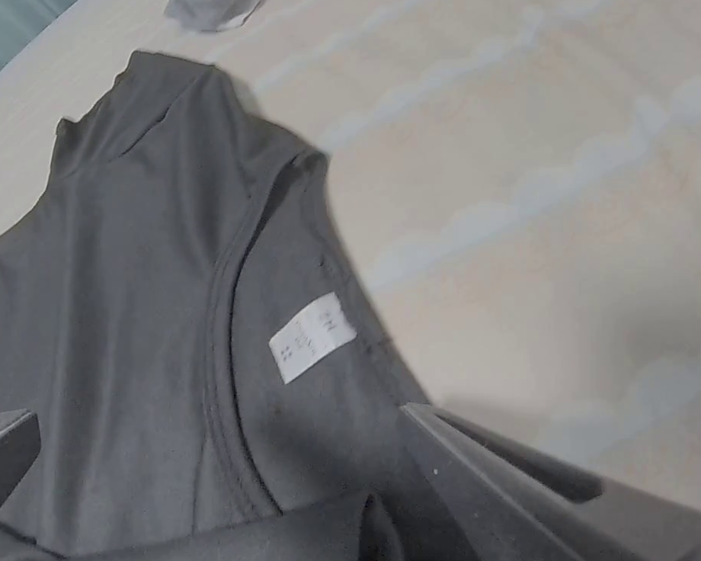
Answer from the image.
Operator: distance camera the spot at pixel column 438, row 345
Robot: 13.6 cm
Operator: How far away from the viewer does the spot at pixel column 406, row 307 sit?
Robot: 14.5 cm
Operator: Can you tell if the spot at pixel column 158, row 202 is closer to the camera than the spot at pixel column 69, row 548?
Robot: No
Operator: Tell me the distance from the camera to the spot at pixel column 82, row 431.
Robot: 15.1 cm
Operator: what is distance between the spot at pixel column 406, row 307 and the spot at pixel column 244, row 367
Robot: 6.5 cm
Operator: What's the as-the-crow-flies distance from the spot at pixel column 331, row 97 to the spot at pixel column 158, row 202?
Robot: 11.4 cm
